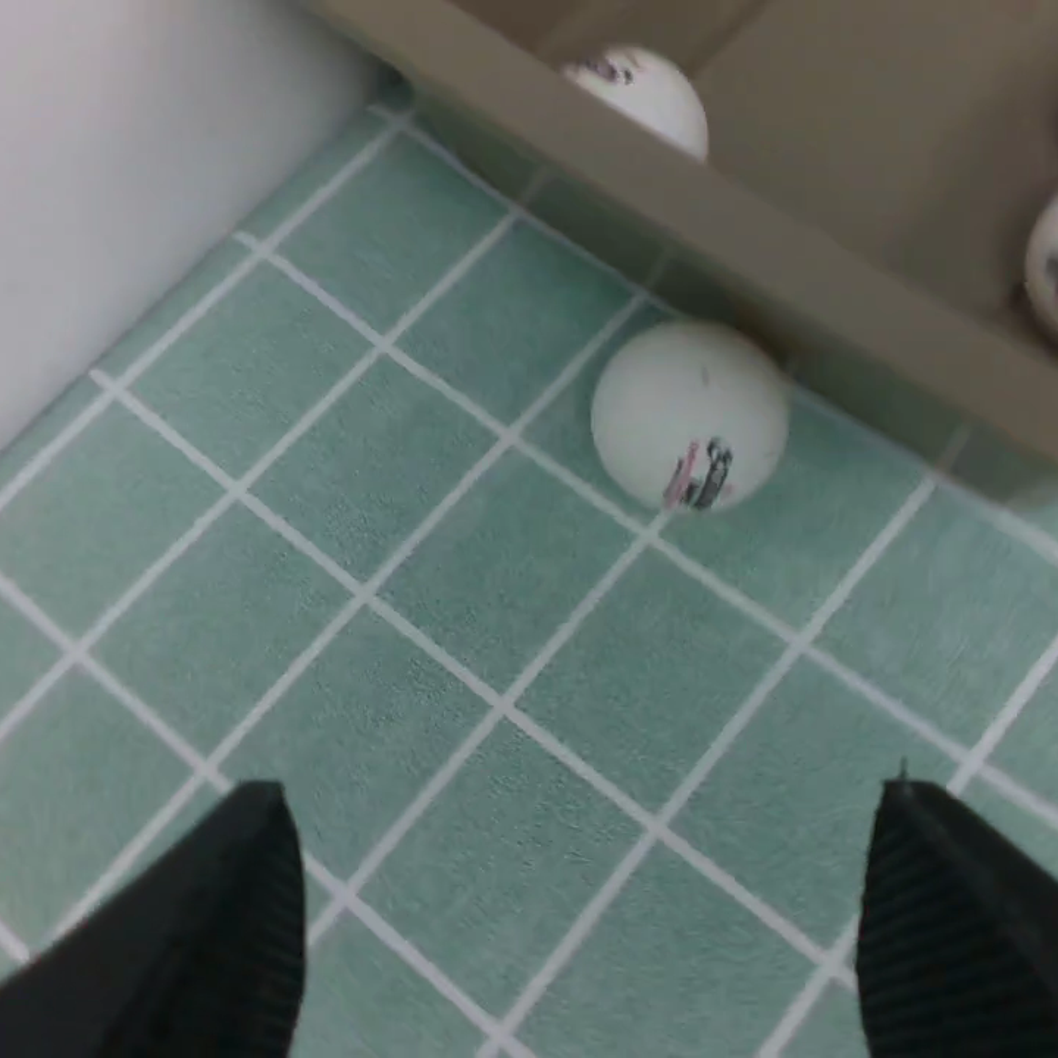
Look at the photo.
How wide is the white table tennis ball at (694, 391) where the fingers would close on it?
Just about 4.4 centimetres.

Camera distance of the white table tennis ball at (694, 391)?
Depth: 28.5 centimetres.

